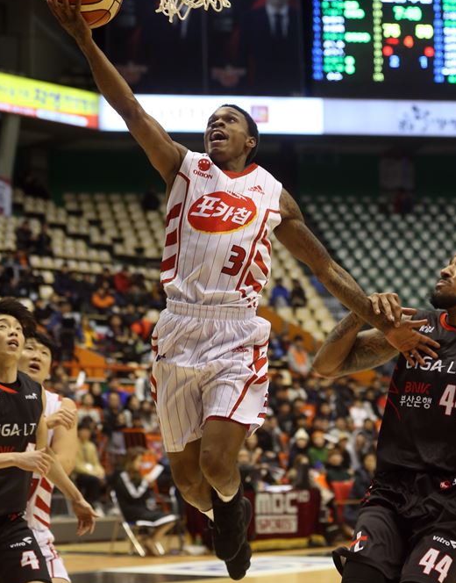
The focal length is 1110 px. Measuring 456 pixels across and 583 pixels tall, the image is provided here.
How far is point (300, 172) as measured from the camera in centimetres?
2833

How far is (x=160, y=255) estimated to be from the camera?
81.3 feet

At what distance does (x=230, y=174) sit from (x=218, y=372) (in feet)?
3.18

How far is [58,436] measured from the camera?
621cm

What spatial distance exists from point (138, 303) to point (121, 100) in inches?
636

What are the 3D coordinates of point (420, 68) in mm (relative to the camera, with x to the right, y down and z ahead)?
(3917, -4524, 22531)

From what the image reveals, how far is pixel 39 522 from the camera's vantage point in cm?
585

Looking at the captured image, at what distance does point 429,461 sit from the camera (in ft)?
15.1

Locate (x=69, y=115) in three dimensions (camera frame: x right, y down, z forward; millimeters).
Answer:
(-3413, -3791, 23804)

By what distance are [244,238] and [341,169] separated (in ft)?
77.6

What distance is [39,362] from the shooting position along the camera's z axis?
6.24 m

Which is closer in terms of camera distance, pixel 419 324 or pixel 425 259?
pixel 419 324

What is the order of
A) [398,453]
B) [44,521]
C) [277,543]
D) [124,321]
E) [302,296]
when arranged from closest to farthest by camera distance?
[398,453]
[44,521]
[277,543]
[124,321]
[302,296]

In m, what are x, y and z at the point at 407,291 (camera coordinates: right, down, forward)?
(4.14, 0.01, 25.61)

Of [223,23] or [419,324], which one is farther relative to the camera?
[223,23]

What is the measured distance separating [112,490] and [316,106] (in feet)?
36.6

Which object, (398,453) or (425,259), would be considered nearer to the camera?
(398,453)

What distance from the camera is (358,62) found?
22391 mm

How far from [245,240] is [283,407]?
12350 mm

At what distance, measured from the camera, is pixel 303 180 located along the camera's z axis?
28.3 m

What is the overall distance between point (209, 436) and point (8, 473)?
103 cm

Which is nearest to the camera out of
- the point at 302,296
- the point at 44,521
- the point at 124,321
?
the point at 44,521

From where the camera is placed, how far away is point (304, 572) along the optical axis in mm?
11676
